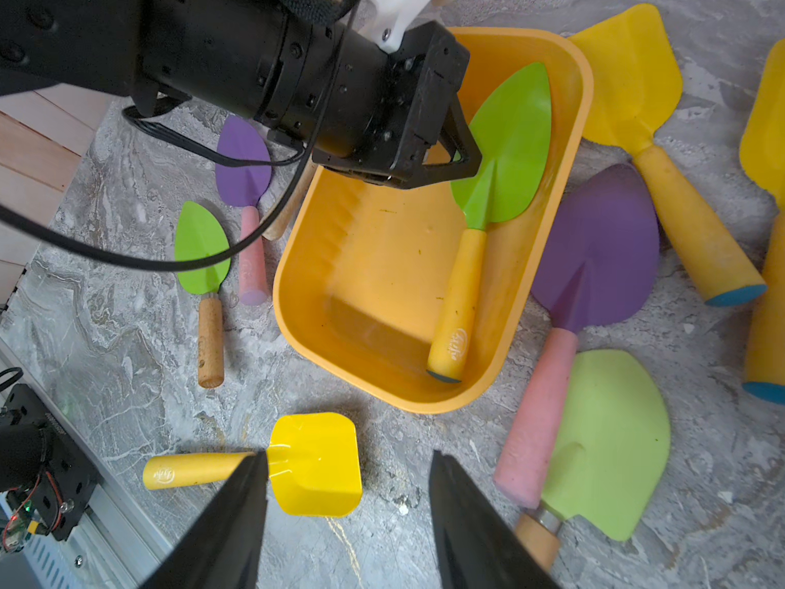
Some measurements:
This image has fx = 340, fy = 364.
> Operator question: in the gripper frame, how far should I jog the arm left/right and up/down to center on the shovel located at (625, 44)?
It's 7.8 inches right and 4.6 inches up.
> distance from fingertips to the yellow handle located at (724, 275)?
It measures 9.2 inches.
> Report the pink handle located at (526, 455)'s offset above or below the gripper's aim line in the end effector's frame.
The gripper should go 3.6 inches down.
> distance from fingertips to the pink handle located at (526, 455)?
It measures 6.2 inches.
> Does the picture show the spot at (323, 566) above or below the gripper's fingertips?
The spot at (323, 566) appears below the gripper's fingertips in the picture.
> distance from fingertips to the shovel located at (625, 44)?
It measures 12.9 inches.
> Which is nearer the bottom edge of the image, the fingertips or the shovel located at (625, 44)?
The fingertips are closer to the bottom edge than the shovel located at (625, 44).
